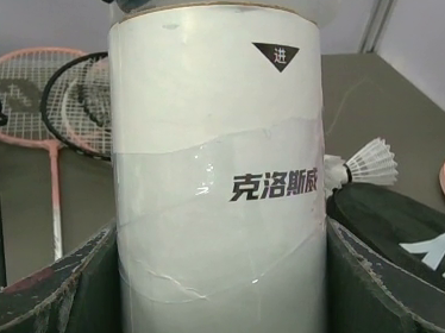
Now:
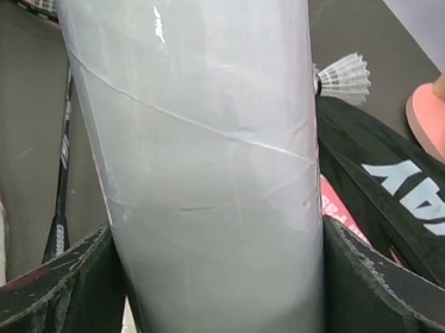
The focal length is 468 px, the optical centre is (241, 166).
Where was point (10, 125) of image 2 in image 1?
hidden
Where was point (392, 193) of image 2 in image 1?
[433, 268]
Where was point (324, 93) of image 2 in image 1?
[355, 179]
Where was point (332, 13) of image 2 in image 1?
[355, 100]
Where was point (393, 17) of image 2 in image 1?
[416, 91]
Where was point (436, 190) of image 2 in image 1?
out of view
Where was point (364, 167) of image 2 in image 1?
[402, 246]
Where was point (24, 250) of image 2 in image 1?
out of view
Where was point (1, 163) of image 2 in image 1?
hidden
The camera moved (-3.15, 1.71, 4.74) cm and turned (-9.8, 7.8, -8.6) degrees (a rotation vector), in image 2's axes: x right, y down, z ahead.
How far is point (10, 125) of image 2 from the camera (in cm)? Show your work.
In image 1: hidden, so can't triangulate
Depth ≈ 37.7 cm
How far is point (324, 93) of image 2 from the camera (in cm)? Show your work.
In image 1: (355, 179)
Lens distortion: small
With the camera's turn undone = (355, 179) rotated by (9.8, -7.8, 8.6) degrees = (293, 111)
Shift in x = 293 − 324 = -31 px
Pixels from centre = 293 − 241 = 52 px
Depth = (focal length × move right − pixels from centre × move ahead) / shift = (468 × (-3.15) − 52 × 4.74) / (-31) = (-1474.2 − 246.48) / (-31) = -1720.68 / (-31) = 55.5 cm
